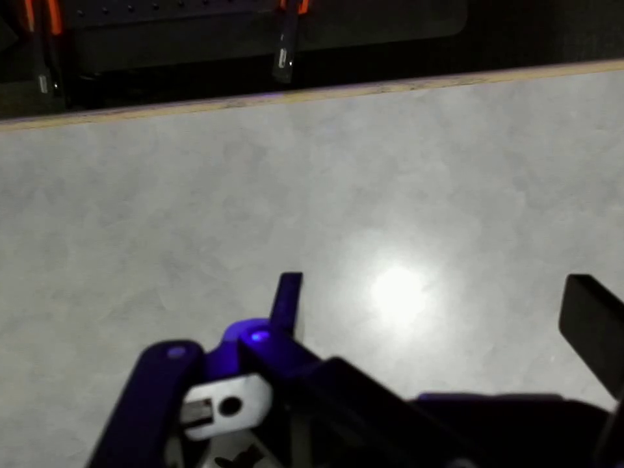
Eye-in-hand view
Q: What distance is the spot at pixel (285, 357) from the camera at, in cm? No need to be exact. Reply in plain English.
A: As far as I can tell, the spot at pixel (285, 357) is 11cm from the camera.
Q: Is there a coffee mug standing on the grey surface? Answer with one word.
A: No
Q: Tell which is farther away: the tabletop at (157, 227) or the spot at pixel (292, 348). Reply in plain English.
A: Comparing how far the tabletop at (157, 227) and the spot at pixel (292, 348) are from the camera, the farther is the tabletop at (157, 227).
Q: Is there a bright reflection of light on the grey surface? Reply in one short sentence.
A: Yes, a bright white glare shows on the grey surface.
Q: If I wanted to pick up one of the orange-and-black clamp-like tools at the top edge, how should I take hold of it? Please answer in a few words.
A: Gently, by its black end.
